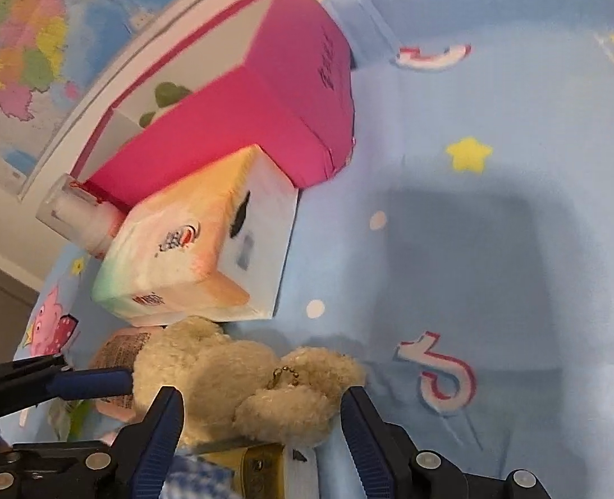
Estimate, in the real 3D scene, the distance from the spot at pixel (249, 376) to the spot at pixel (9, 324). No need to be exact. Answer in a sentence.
The direct distance between the spot at pixel (249, 376) and the spot at pixel (9, 324) works out to 158 centimeters.
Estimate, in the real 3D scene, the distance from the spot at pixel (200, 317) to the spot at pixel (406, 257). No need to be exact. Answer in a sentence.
The direct distance between the spot at pixel (200, 317) and the spot at pixel (406, 257) works out to 11 centimeters.
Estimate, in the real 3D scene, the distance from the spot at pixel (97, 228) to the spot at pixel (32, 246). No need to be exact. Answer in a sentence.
The direct distance between the spot at pixel (97, 228) and the spot at pixel (32, 246) works out to 106 centimeters.
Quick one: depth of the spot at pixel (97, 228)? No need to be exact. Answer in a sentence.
The spot at pixel (97, 228) lies at roughly 23 centimeters from the camera.
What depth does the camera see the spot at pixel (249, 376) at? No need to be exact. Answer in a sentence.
The spot at pixel (249, 376) has a depth from the camera of 13 centimeters.
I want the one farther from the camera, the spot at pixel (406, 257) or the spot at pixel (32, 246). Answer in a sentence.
Out of the spot at pixel (406, 257) and the spot at pixel (32, 246), the one further from the camera is the spot at pixel (32, 246).
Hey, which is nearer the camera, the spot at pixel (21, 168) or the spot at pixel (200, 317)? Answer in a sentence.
From the camera's viewpoint, the closer of the spot at pixel (21, 168) and the spot at pixel (200, 317) is the spot at pixel (200, 317).
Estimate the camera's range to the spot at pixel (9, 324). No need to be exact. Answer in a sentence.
The spot at pixel (9, 324) lies at roughly 106 centimeters from the camera.
